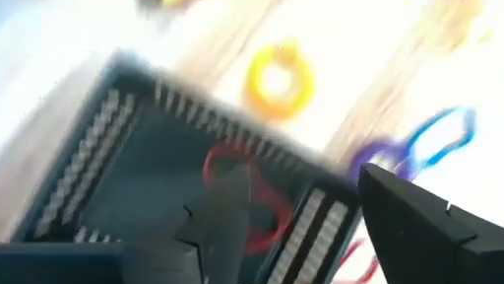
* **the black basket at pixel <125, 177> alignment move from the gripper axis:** left by 10.6 cm / down by 4.4 cm
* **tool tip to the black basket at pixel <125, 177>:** 13.7 cm
